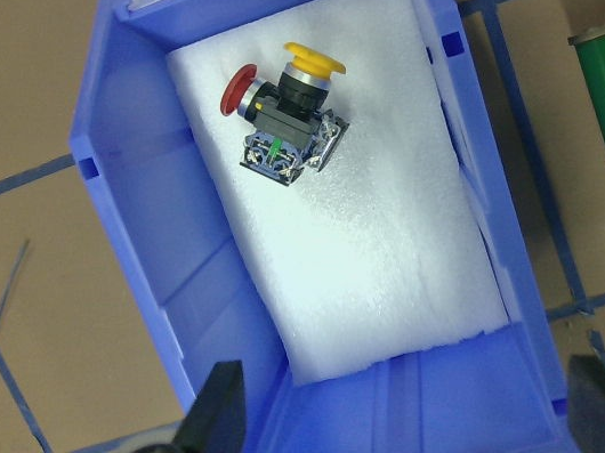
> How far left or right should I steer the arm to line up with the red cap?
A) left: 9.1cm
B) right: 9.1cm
A
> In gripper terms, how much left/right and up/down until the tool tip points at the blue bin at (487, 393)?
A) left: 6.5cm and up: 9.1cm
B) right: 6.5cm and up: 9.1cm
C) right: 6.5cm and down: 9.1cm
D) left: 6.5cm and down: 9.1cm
C
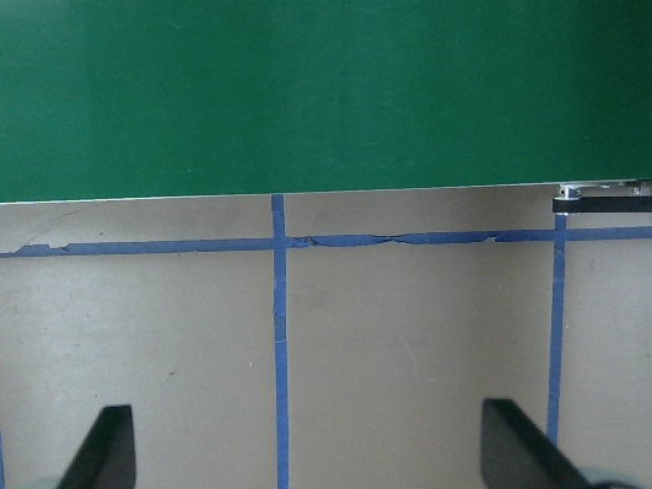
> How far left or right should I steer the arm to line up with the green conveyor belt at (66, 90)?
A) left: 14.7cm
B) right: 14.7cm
A
